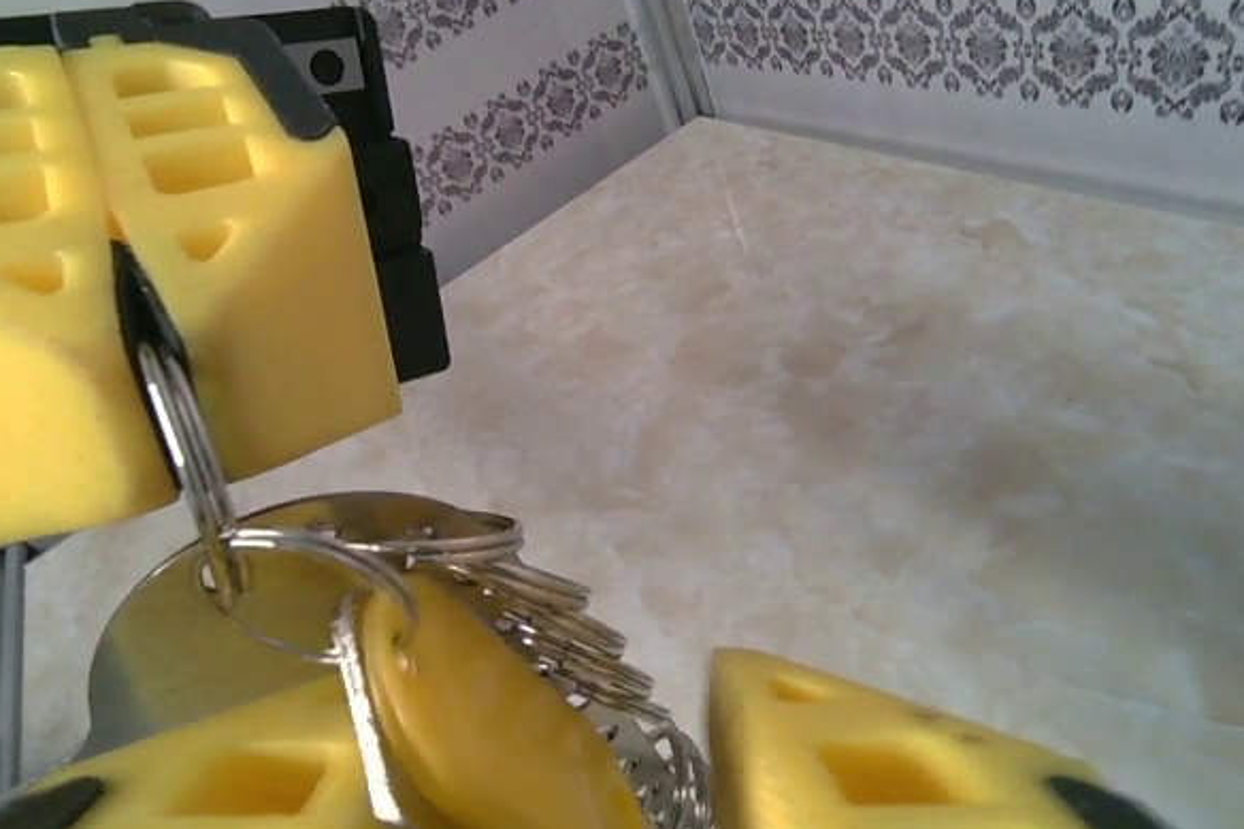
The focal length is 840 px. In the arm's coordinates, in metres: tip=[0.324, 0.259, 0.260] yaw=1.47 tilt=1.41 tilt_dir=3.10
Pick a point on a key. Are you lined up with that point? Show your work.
Key: pixel (499, 738)
Spot straight below the gripper: below the picture
Gap right in the picture ≈ -0.001 m
Gap up in the picture ≈ -0.015 m, ignoring height (the point only appears above the landing spot because of the viewpoint)
Picture right, in the arm's axes = (cos(yaw), sin(yaw)) = (cos(1.47), sin(1.47)) = (0.101, 0.995)
Picture up, in the arm's axes = (-sin(yaw), cos(yaw)) = (-0.995, 0.101)
Move = gap right * picture right + gap up * picture up = -0.001 * (0.101, 0.995) + (-0.015) * (-0.995, 0.101) = (0.015, -0.003) m
Goal = tip + move = (0.324, 0.259) + (0.015, -0.003) = (0.339, 0.256) m
Length of the move = sqrt(0.015^2 + (-0.003)^2) = 0.015 m
Lined up (within 0.02 m)? 0.015 < 0.02, so yes
